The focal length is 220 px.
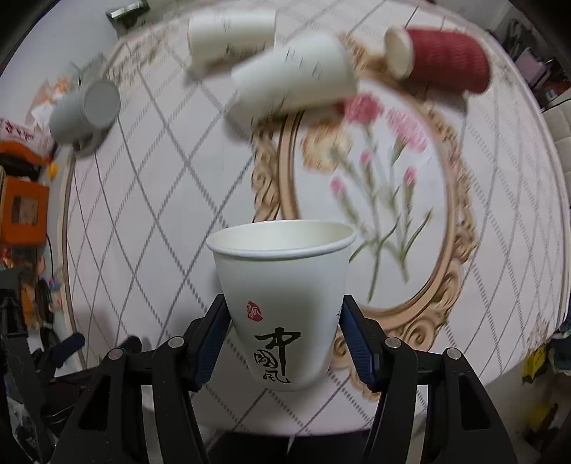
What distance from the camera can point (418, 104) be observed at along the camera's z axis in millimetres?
167

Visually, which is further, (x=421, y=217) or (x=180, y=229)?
(x=180, y=229)

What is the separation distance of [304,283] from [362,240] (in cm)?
10.7

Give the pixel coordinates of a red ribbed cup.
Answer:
(442,58)

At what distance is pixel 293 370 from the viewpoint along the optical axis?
0.097 m

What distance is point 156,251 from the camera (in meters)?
0.190

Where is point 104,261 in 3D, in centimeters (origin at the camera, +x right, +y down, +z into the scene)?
(-21.4, 2.2, 19.9)

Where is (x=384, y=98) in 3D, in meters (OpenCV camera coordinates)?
(0.103, -0.146, 0.171)

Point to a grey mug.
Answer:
[85,110]

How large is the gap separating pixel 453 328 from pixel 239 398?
224 mm

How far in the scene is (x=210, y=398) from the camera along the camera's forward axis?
7.11 inches

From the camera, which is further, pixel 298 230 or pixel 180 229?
pixel 180 229

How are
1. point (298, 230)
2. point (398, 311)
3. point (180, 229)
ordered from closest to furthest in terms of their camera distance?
point (298, 230), point (398, 311), point (180, 229)

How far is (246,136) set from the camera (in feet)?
0.603

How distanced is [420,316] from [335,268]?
140 mm

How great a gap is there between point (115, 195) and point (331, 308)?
257 mm

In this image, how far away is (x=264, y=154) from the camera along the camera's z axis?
0.596ft

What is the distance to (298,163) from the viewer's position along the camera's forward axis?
17.8cm

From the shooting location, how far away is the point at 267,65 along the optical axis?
0.124 meters

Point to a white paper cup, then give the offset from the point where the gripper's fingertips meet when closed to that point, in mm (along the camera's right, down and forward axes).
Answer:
(282, 296), offset (-2, -16, -47)
